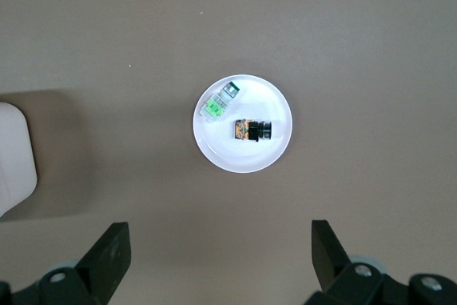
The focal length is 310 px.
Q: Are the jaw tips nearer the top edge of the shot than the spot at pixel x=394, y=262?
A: Yes
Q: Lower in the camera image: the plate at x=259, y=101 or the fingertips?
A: The fingertips
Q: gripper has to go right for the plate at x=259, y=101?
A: Yes
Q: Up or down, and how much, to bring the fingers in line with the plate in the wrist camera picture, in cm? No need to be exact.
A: Up: 3 centimetres
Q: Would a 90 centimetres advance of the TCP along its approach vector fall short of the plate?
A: No
